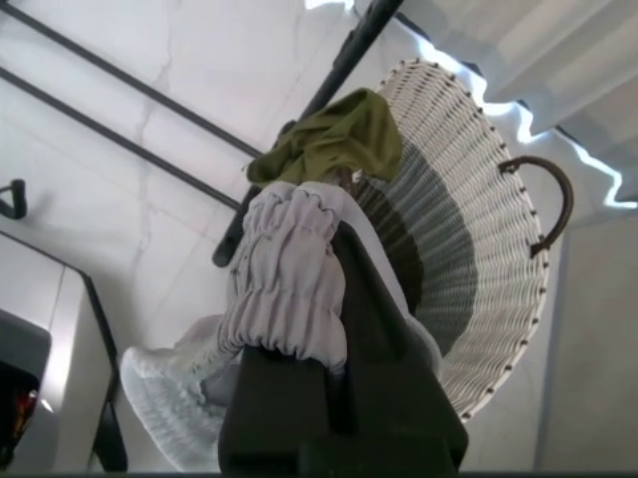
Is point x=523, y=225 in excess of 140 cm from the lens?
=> no
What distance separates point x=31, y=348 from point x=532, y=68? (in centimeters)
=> Straight line: 135.5 cm.
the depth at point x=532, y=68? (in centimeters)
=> About 125.2 cm.
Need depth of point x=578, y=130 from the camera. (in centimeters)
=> It's roughly 144.2 cm from the lens.
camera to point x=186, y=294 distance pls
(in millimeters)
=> Somewhere near 878 mm.
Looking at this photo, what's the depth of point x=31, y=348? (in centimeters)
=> Looks like 54.1 cm.
